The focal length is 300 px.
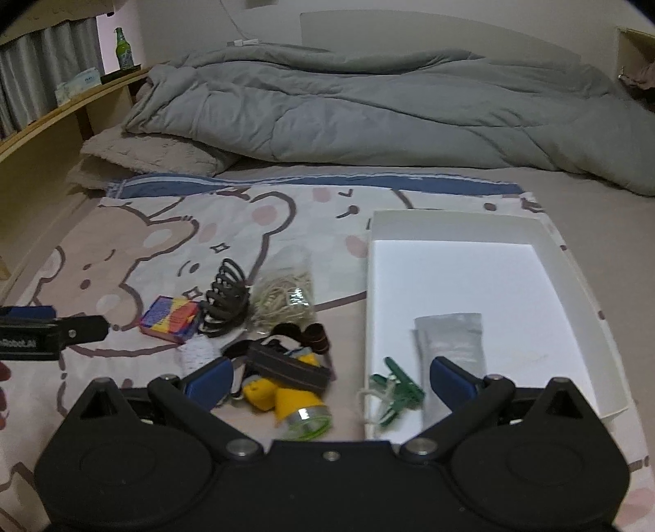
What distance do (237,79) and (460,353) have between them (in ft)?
2.729

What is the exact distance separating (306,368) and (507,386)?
196 millimetres

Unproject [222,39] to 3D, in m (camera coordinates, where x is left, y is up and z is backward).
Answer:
(0.440, 0.977, -0.860)

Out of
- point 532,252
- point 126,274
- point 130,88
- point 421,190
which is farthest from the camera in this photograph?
point 130,88

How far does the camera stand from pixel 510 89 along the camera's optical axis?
2.197 ft

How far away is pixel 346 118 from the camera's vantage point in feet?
2.057

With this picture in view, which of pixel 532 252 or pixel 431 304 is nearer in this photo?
pixel 431 304

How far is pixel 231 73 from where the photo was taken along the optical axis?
67.0 centimetres

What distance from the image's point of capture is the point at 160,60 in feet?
2.958

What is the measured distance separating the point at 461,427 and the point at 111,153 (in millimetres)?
844

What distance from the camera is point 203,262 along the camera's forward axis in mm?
443

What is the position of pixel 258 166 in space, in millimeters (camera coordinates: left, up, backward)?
(187, 296, -709)

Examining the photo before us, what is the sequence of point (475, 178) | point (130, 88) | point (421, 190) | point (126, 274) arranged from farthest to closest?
point (130, 88)
point (475, 178)
point (421, 190)
point (126, 274)

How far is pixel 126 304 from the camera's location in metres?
0.383

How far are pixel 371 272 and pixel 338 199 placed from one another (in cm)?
18.8

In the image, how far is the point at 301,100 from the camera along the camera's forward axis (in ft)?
2.184

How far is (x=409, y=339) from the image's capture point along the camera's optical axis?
321 millimetres

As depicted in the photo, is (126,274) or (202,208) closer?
(126,274)

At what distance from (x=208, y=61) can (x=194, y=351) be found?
2.912 ft

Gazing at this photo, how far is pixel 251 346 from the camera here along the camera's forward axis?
28.2cm

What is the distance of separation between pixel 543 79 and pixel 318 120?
2.569 feet

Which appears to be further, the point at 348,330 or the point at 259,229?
the point at 259,229

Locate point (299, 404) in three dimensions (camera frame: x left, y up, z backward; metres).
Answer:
(0.028, -0.099, -0.237)
